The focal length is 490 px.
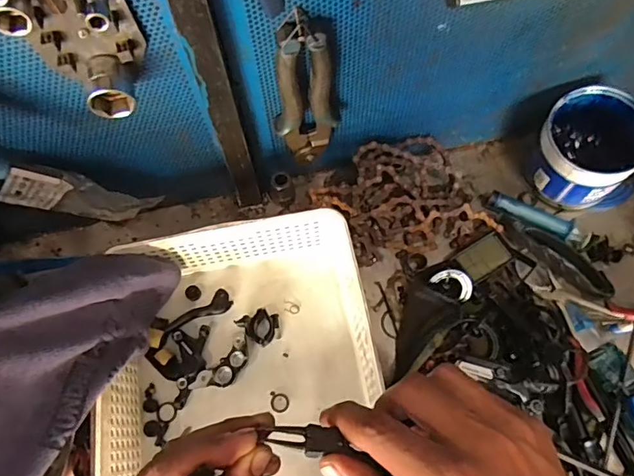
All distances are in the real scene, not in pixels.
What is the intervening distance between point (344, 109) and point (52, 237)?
0.375 metres

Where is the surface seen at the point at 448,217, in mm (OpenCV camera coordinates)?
(151, -23, 569)

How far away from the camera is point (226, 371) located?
49.7 cm

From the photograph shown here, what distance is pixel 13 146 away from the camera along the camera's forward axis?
0.419 meters

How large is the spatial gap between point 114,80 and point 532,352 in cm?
46.8

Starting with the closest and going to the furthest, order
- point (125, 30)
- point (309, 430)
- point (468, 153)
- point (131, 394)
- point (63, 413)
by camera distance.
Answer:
point (309, 430)
point (125, 30)
point (63, 413)
point (131, 394)
point (468, 153)

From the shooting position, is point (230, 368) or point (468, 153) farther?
point (468, 153)

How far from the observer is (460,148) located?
607 millimetres

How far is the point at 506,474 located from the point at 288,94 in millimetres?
323

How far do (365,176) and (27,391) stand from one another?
378mm

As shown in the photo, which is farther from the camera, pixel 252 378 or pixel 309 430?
pixel 252 378

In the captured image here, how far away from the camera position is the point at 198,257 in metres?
0.523

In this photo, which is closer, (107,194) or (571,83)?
(107,194)

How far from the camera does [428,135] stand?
0.567 metres

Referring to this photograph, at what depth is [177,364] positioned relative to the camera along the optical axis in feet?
1.649

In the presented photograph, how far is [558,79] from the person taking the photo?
0.536 m

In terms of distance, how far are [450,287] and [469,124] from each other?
7.51 inches

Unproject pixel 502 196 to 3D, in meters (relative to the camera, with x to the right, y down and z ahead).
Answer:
(0.215, -0.048, 0.572)

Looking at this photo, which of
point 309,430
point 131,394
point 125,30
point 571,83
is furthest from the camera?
point 571,83

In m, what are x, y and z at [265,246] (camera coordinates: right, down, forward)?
(-0.056, 0.009, 0.531)

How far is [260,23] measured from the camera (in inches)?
14.71

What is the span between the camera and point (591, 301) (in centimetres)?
52.0

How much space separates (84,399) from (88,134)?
227mm
